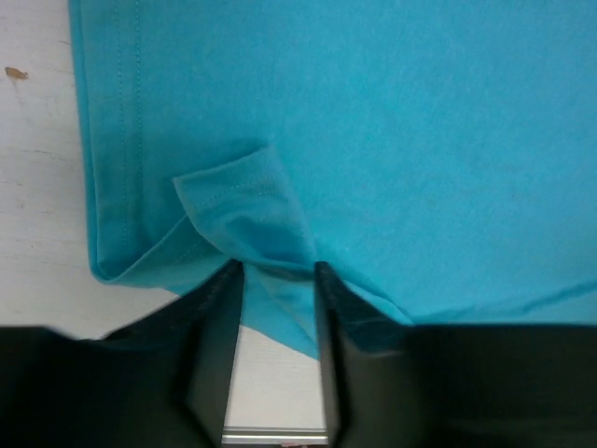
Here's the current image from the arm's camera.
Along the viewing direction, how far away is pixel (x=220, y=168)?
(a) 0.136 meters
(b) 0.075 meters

(a)

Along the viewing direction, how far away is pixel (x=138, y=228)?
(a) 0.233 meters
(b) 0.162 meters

(b)

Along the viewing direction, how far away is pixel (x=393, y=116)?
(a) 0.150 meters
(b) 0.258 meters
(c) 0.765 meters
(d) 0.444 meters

(a)

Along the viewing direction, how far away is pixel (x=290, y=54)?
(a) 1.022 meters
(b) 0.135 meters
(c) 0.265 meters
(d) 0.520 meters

(b)

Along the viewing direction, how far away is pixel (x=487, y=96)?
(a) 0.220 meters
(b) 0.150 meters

(b)

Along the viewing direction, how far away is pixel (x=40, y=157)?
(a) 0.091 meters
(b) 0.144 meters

(b)

